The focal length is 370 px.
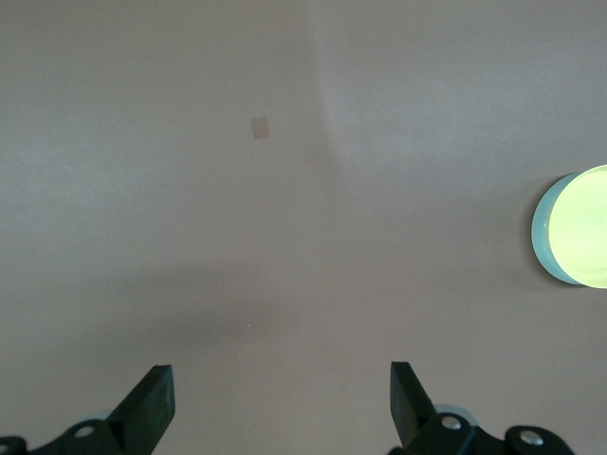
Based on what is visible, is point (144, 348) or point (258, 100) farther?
point (144, 348)

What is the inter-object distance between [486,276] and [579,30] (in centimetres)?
38.8

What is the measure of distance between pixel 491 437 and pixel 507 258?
0.544m

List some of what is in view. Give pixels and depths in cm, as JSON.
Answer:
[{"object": "yellow plate", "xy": [580, 227], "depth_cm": 56.4}]

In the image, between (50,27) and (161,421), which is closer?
(161,421)

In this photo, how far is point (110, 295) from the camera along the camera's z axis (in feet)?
1.886

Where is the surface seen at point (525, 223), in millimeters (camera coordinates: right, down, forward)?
(345, -13, 573)

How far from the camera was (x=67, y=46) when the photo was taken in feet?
1.734

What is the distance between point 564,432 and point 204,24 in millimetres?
873

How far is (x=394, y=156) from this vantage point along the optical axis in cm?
55.7

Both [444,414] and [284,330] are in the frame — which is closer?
[444,414]

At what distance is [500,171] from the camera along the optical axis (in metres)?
0.563

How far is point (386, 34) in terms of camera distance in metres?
0.535

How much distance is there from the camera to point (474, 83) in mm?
546

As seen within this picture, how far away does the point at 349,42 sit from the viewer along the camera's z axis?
1.757 ft

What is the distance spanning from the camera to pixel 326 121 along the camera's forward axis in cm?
54.9

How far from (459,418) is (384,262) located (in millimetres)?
473

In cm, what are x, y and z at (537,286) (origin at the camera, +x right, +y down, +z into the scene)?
(37.1, 8.9, 58.7)
